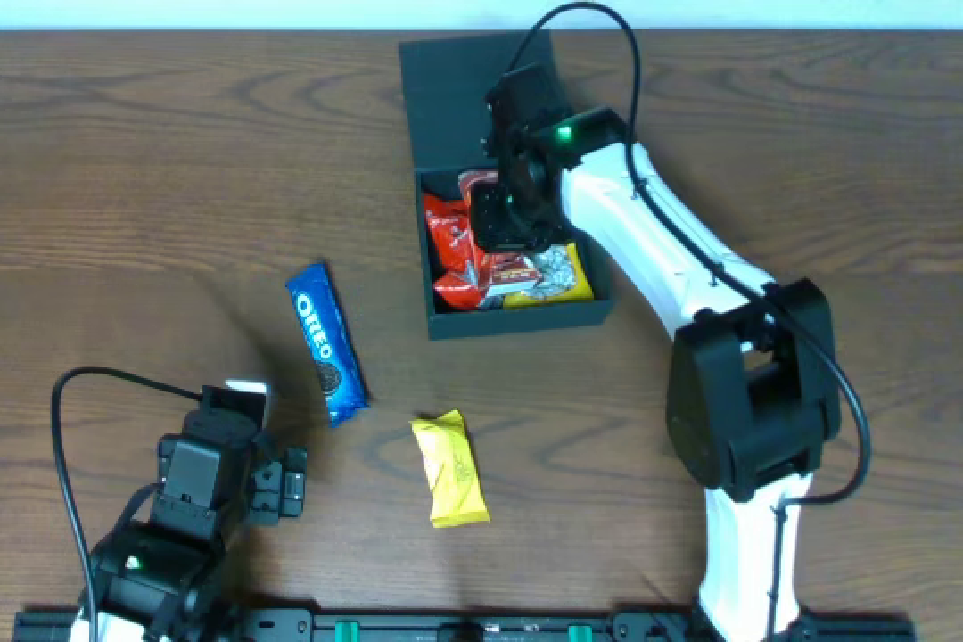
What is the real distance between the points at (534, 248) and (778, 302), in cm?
33.6
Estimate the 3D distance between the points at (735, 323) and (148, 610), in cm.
42.7
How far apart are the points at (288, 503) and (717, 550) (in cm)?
37.8
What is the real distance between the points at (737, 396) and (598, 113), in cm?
26.4
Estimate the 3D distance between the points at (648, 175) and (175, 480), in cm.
41.3
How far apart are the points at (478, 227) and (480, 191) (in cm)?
3.7
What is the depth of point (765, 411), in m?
0.518
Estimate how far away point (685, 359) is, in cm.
49.8
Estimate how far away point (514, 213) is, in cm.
76.4
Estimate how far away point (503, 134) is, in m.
0.728
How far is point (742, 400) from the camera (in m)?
0.497
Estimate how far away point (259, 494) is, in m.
0.738
